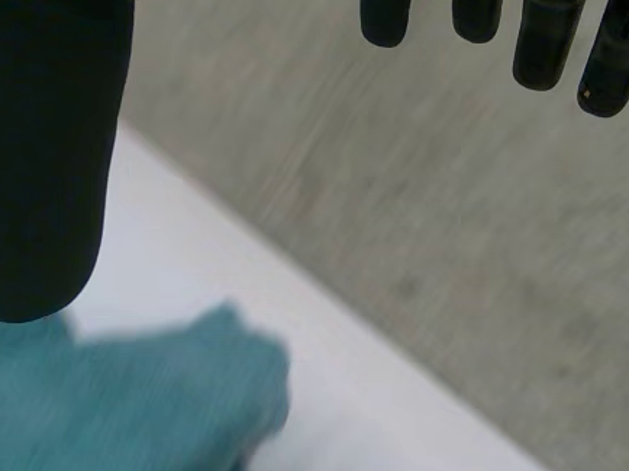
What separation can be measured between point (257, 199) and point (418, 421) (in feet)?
1.149

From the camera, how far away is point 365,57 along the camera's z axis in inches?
26.84

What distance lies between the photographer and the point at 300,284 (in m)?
0.716

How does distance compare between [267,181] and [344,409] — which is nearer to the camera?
[344,409]

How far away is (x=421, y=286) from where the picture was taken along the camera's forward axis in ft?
2.248

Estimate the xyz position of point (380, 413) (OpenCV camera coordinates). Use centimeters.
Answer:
(6.9, 18.6, 59.1)

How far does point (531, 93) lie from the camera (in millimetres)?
605

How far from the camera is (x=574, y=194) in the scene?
1.961 feet

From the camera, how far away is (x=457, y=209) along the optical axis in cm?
65.5

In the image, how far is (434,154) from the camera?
0.660 m

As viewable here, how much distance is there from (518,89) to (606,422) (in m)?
0.386

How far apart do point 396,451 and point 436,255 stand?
232 mm

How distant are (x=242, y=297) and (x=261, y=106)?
0.261m

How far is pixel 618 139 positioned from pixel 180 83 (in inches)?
21.99

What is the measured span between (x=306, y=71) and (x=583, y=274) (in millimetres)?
408

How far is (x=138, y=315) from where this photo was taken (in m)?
0.538

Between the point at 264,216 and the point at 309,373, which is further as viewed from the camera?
the point at 264,216

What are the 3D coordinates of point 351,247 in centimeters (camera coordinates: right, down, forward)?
(4.7, 1.5, 71.8)

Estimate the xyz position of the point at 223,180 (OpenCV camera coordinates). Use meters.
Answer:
(-0.121, -0.074, 0.787)

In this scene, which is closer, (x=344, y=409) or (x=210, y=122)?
(x=344, y=409)

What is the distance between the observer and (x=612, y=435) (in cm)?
61.0
